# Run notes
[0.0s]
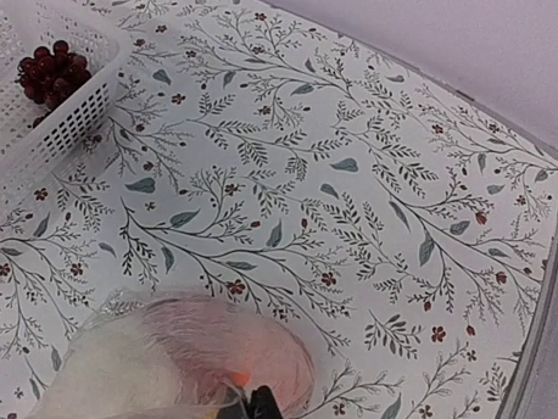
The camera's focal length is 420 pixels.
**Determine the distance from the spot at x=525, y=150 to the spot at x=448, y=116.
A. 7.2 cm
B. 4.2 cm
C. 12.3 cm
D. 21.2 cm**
C

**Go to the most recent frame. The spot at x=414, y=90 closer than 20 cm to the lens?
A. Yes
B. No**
B

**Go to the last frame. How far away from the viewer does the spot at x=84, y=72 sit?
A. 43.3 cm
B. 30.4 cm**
A

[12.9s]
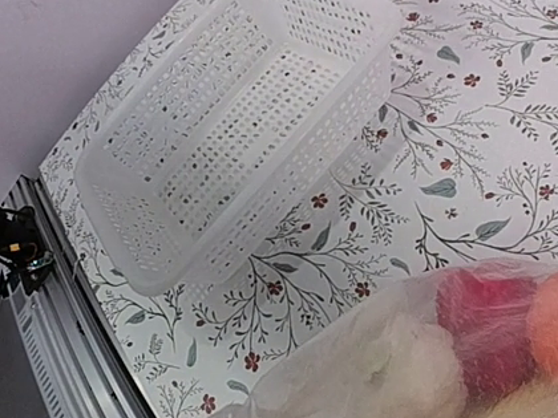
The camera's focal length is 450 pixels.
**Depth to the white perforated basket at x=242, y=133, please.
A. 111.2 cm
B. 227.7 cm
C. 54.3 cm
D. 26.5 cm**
C

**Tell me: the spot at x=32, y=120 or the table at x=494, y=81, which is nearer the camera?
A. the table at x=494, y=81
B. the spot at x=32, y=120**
A

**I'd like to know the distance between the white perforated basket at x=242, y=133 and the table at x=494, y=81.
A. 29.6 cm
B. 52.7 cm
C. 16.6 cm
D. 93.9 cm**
A

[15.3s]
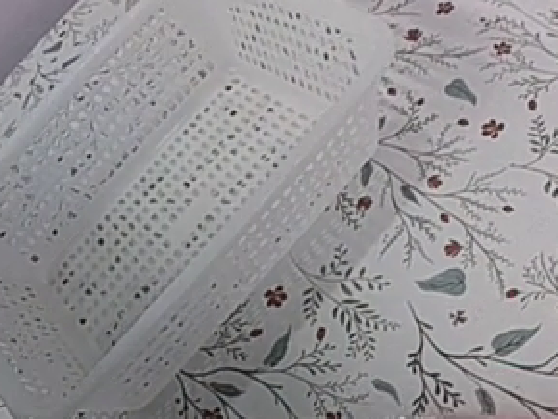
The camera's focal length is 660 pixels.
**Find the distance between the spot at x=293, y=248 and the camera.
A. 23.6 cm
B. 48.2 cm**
B

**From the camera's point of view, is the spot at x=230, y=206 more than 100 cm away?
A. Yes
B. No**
B

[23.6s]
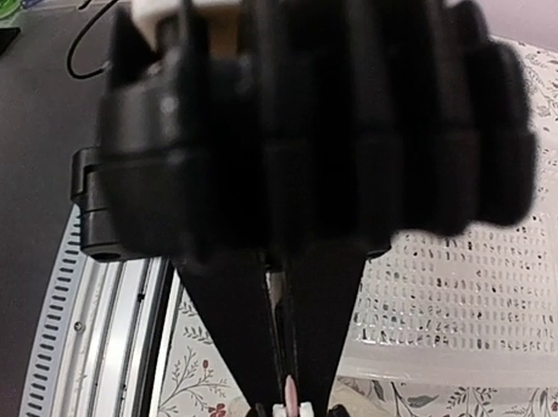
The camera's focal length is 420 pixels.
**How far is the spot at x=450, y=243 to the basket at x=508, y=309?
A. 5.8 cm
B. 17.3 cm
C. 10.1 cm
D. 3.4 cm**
C

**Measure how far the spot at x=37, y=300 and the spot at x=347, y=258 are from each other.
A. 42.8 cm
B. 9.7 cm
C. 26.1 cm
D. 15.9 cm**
A

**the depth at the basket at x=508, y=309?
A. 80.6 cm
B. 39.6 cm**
B

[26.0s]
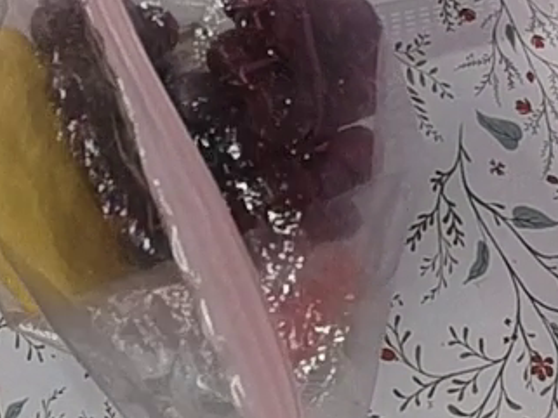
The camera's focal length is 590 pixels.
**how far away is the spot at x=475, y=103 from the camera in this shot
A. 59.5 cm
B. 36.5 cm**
B

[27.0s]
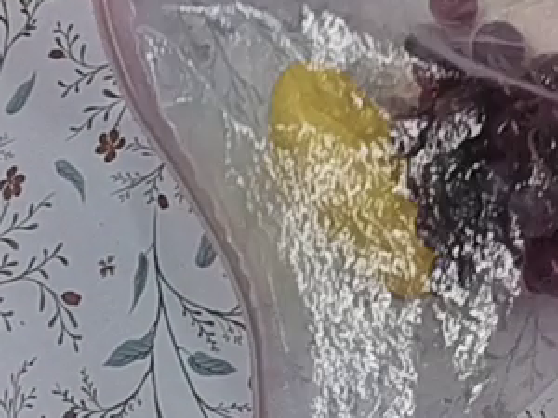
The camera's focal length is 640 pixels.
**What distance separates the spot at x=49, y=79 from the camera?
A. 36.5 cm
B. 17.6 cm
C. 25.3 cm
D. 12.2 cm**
A

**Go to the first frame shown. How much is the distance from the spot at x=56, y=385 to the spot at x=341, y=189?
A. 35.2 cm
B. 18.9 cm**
A

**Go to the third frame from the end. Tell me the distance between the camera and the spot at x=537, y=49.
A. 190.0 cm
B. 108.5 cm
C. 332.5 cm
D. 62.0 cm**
D

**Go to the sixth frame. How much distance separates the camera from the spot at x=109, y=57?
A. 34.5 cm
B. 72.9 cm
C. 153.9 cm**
A

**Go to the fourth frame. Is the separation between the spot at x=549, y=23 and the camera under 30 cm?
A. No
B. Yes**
A

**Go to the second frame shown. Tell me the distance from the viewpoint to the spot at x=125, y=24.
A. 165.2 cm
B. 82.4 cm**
B

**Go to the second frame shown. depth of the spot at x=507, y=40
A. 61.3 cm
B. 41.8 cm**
B

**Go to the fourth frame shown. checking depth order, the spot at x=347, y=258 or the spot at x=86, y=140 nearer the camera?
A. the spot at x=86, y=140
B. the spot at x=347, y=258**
B

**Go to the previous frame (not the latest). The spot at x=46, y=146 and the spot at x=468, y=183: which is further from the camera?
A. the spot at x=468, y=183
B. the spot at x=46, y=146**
A

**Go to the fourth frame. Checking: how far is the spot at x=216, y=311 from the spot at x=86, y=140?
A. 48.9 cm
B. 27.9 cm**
A

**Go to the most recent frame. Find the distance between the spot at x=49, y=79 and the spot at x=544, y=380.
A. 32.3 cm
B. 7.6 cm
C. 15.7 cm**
A

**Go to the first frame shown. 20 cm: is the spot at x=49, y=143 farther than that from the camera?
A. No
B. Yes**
B

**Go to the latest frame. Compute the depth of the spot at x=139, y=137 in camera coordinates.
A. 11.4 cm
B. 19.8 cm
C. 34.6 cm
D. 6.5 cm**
C

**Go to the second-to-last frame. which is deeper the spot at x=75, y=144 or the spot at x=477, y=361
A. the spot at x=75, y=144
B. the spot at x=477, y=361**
B

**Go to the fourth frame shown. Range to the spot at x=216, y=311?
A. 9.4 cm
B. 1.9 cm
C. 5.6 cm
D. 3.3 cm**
A

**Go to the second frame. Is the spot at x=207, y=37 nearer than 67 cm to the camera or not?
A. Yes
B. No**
A

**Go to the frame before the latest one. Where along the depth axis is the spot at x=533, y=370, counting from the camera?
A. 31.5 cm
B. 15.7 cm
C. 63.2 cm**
A

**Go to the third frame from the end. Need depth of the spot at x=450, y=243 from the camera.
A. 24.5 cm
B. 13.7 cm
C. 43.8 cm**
C

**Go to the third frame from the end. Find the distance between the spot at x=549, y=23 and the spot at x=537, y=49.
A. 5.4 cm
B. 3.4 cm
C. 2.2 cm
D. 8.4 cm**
D

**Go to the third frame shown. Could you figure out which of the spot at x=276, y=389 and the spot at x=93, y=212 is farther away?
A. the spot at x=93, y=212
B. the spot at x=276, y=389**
A

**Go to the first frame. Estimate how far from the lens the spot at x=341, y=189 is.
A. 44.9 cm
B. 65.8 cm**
A

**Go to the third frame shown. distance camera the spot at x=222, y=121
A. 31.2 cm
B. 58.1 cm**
B

